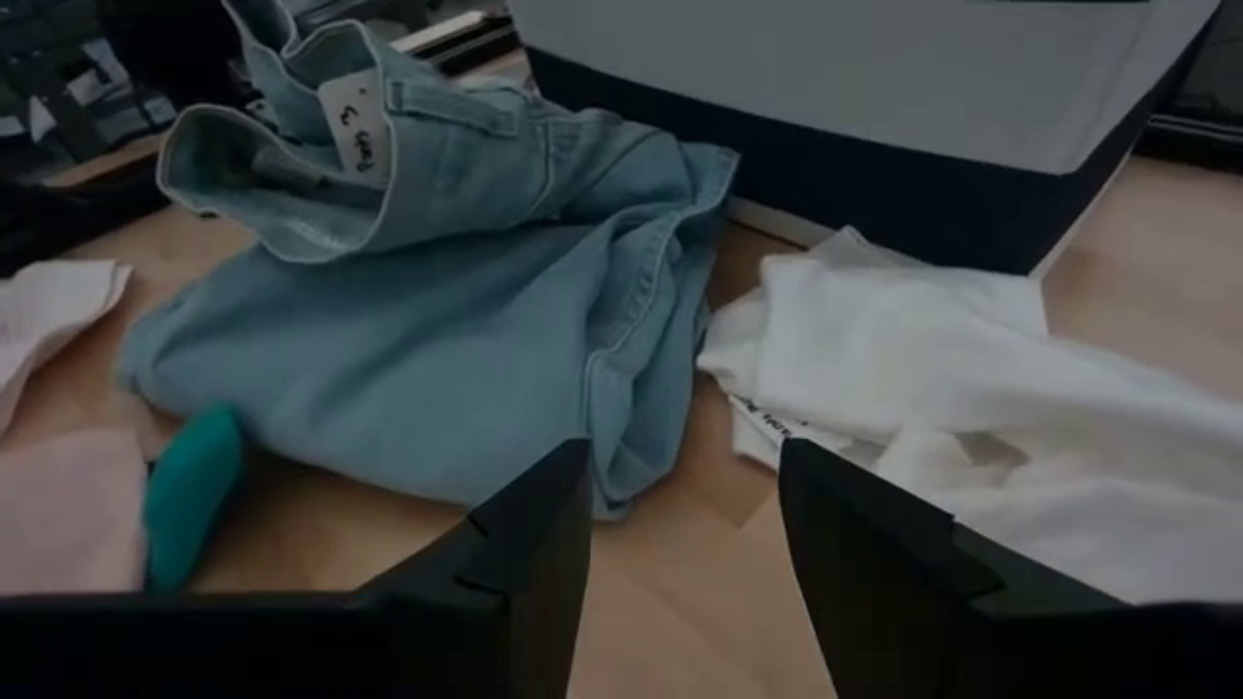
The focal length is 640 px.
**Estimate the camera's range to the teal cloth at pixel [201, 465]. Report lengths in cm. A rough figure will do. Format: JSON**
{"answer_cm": 27}

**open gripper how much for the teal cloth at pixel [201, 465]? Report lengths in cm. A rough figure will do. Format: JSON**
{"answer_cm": 3}

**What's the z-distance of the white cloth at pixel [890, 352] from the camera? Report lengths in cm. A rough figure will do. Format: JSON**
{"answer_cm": 27}

